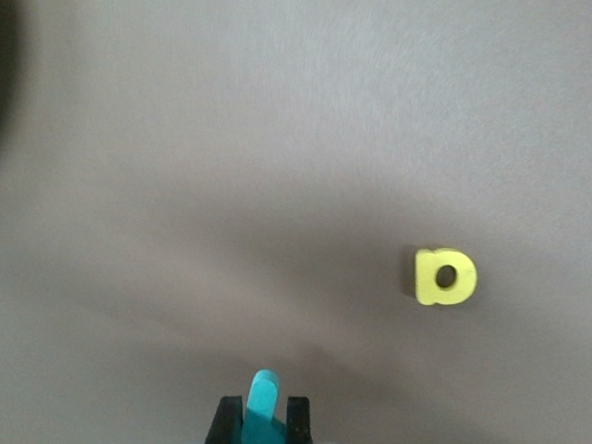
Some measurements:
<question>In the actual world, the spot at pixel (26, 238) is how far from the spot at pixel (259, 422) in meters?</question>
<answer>0.159m</answer>
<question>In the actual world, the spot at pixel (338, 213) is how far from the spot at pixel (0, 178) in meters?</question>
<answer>0.167m</answer>
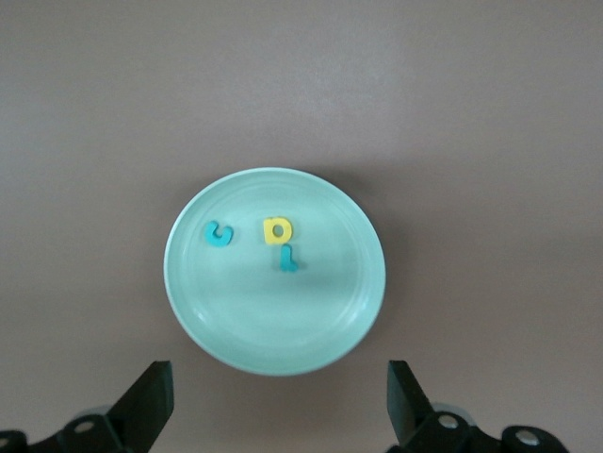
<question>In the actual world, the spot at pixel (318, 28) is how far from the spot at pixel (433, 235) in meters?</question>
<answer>0.205m</answer>
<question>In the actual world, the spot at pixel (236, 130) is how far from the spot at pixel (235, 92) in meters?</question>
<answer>0.032m</answer>
